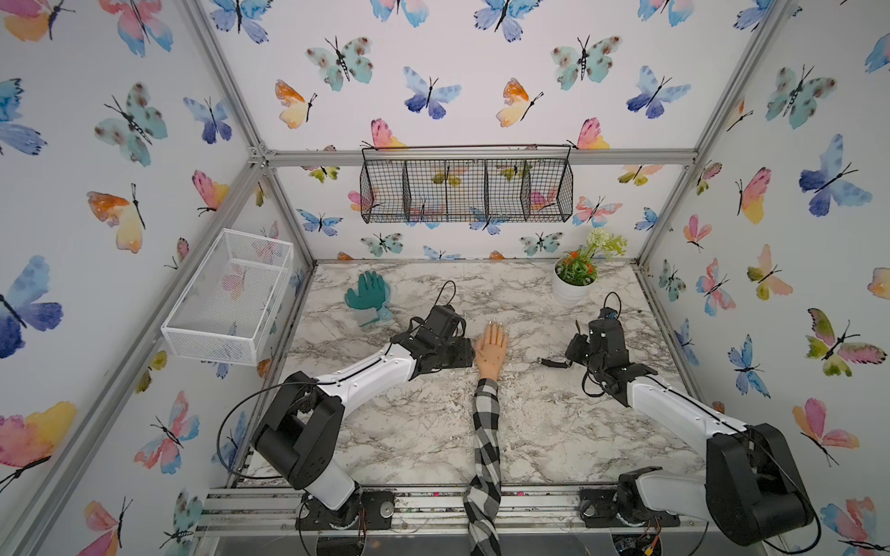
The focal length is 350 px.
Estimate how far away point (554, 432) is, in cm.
86.5
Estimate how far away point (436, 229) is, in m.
1.17
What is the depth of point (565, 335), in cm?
105.1
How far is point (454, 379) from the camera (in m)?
0.95
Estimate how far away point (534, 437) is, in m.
0.86
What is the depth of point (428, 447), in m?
0.84
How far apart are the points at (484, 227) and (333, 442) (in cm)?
85.8
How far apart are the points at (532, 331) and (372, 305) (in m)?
0.49
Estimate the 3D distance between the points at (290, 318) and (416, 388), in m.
0.52
